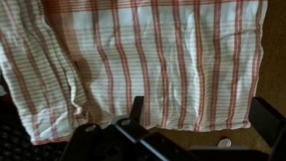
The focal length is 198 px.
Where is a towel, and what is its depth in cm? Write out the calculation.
Position in the image: (168, 57)
Endpoints: (0, 64), (260, 64)
Size in pixels = 260 - 0 = 260 px
True size ≈ 36.7 cm
Distance from the camera = focal length × true size / size in pixels = 198 × 36.7 / 260 = 27.9 cm
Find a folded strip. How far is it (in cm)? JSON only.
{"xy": [36, 73], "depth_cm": 30.0}
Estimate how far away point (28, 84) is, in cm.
29.6
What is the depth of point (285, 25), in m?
0.31
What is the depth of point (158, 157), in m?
0.08
